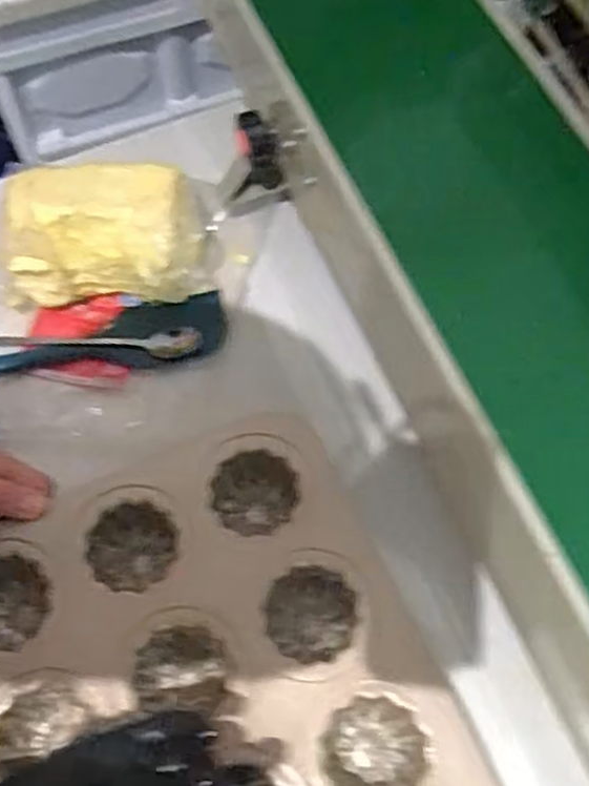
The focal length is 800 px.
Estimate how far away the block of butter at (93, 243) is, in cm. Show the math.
Opposite edges: (4, 234), (205, 234)
Actual size ≈ 14.3 cm
Size in the image = 205 - 4 = 201 px
Distance = focal length × actual size / size in the image = 800 × 14.3 / 201 = 56.9 cm
